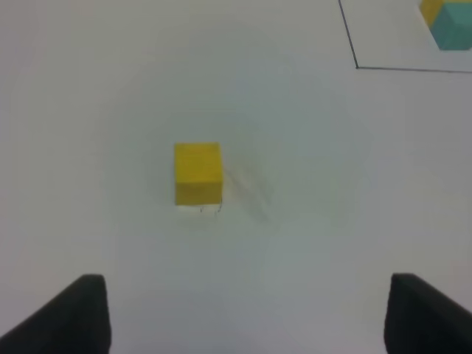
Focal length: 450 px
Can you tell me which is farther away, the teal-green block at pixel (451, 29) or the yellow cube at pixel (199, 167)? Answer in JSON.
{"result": "teal-green block"}
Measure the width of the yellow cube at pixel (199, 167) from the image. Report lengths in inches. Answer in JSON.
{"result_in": 1.5}
